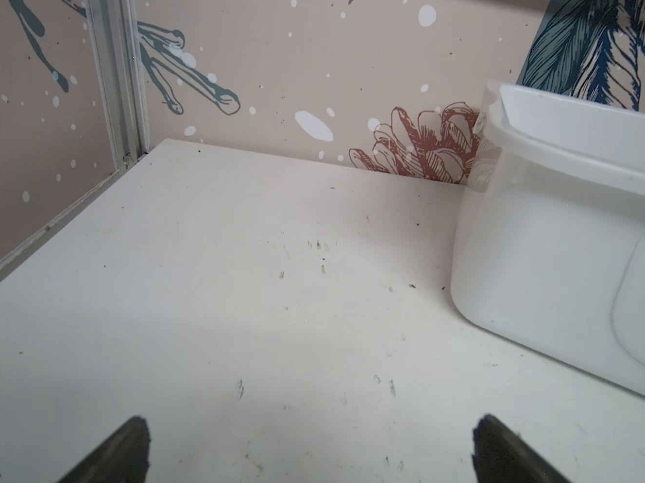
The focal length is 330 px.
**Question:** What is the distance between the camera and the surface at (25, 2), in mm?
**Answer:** The surface at (25, 2) sits about 300 millimetres away.

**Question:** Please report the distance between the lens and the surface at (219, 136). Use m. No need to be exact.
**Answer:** The depth is 0.50 metres.

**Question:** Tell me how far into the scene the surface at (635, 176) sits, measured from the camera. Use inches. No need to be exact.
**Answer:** It's roughly 7 inches from the lens.

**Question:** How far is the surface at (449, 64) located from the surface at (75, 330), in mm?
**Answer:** Around 513 millimetres.

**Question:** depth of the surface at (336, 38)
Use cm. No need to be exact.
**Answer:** Somewhere near 45 centimetres.

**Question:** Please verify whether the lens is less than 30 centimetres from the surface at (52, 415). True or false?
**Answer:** true

